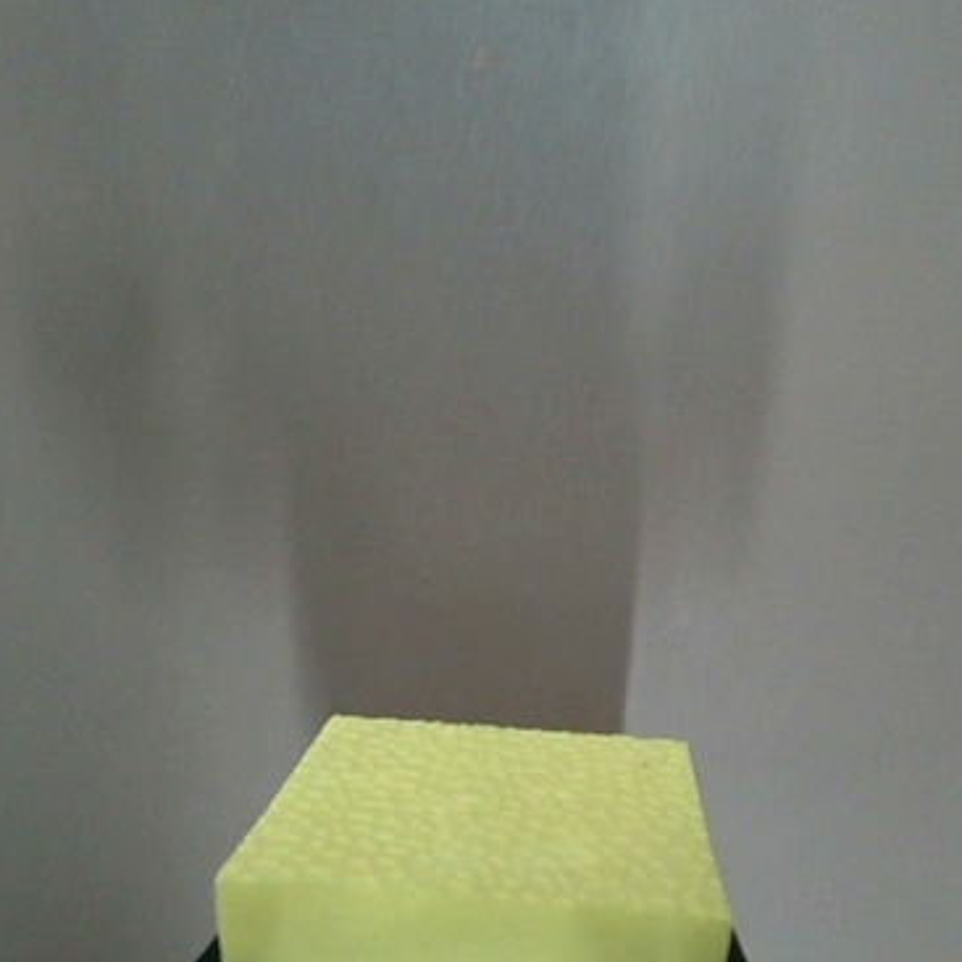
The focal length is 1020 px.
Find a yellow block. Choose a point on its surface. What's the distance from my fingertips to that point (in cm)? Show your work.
Where the fingertips would meet: pixel (485, 959), depth ≈ 16.4 cm
Yellow block: pixel (474, 918), depth ≈ 11.6 cm
Ahead = object depth − fingertip depth = 11.6 − 16.4 = -4.8 cm
Right of the fingertips ≈ 0.2 cm
Down from the fingertips ≈ -2.3 cm
Distance = √(ahead² + right² + down²) = √((-4.8)² + 0.2² + (-2.3)²) = 5.3 cm
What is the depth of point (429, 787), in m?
0.144
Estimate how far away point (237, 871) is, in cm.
11.7
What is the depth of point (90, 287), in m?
0.198
